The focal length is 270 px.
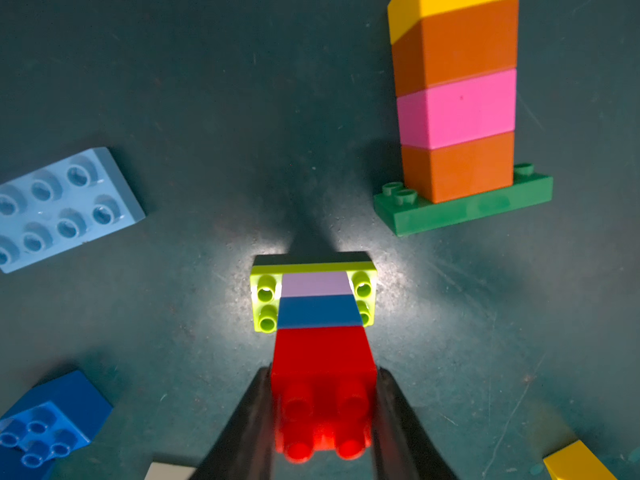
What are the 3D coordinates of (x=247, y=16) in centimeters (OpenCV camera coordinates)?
(-2.4, -6.9, 8.7)

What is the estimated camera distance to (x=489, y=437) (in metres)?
0.173

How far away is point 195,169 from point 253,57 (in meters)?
0.044

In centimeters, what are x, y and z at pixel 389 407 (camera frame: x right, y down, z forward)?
(1.6, 3.7, 6.4)

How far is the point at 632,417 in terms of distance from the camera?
0.173 meters

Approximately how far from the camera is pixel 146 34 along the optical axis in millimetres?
88

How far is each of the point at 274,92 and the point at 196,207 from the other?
2.05 inches

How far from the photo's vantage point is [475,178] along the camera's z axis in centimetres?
9.0

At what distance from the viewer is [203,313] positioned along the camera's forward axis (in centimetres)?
12.8

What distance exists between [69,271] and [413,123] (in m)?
0.150

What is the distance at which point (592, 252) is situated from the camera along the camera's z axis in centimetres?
12.7

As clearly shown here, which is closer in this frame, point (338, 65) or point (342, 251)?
point (338, 65)

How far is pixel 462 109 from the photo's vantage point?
8.3 cm

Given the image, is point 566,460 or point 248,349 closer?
point 248,349

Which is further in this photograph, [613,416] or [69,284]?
[613,416]

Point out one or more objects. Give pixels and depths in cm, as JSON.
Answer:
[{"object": "red brick", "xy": [322, 365], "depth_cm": 7.3}, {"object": "lime base plate", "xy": [265, 291], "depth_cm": 12.0}, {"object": "lego tower", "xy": [319, 309], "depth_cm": 9.4}, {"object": "light-blue plate", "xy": [44, 208], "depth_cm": 9.9}]

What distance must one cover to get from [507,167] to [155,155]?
12.6 centimetres

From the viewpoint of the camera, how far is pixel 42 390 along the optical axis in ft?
0.435
